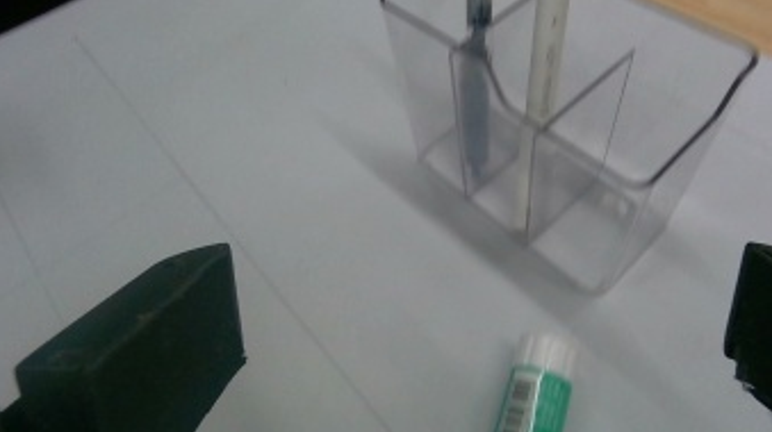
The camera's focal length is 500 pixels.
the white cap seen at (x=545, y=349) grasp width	0.6 inches
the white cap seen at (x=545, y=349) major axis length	0.8 inches
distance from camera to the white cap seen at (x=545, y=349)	7.8 inches
